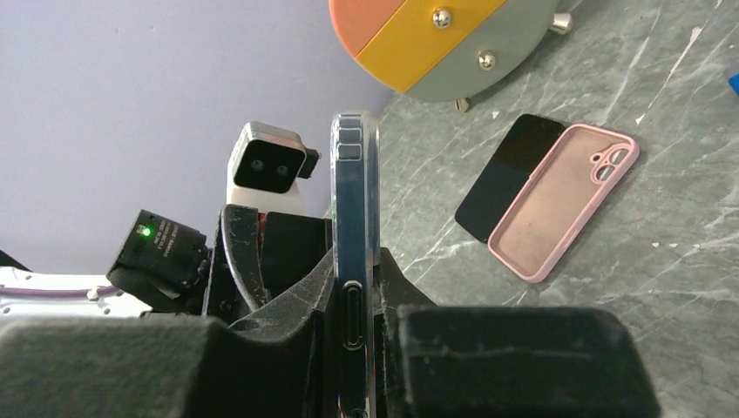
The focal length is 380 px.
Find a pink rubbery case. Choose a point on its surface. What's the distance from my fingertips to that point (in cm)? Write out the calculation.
Where the fingertips would meet: at (361, 254), depth ≈ 14.9 cm
Pink rubbery case: at (588, 160), depth ≈ 34.5 cm
Forward = object depth - fingertip depth = 34.5 - 14.9 = 19.6 cm
Right of the fingertips ≈ 20.1 cm
Down from the fingertips ≈ -6.1 cm
Straight-line distance = sqrt(forward^2 + right^2 + down^2) = sqrt(19.6^2 + 20.1^2 + (-6.1)^2) = 28.7 cm
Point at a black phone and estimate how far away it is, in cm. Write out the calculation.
Pixel: (534, 132)
Opposite edges: (466, 230), (545, 118)
Span in the image = sqrt((545 - 466)^2 + (230 - 118)^2) = 137 px
Physical span ≈ 14.7 cm
Depth = focal length * physical span / span in the image = 380 * 14.7 / 137 = 40.8 cm
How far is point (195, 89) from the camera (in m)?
0.658
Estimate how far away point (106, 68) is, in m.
0.605
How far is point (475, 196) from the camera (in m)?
0.443
